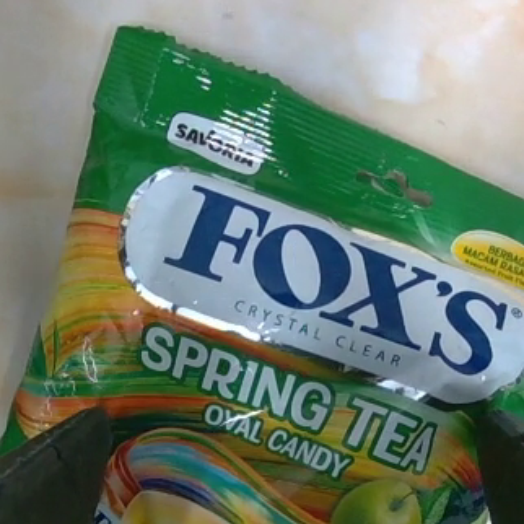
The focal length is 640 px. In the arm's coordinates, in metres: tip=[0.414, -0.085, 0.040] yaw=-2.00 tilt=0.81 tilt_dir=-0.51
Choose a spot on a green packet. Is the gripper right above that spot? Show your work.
Green packet: pixel (296, 305)
Spot straight below the gripper: (292, 427)
Offset right in the picture ≈ 0.000 m
Offset up in the picture ≈ 0.029 m
Picture right, in the arm's axes = (cos(yaw), sin(yaw)) = (cos(-2.00), sin(-2.00)) = (-0.416, -0.909)
Picture up, in the arm's axes = (-sin(yaw), cos(yaw)) = (0.909, -0.416)
Move = offset right × picture right + offset up × picture up = 0.000 × (-0.416, -0.909) + 0.029 × (0.909, -0.416) = (0.026, -0.012) m
Goal = tip + move = (0.414, -0.085) + (0.026, -0.012) = (0.440, -0.097) m
Length of the move = √(0.026² + (-0.012)²) = 0.029 m
Lined up (within 0.02 m)? 0.029 ≥ 0.02, so no
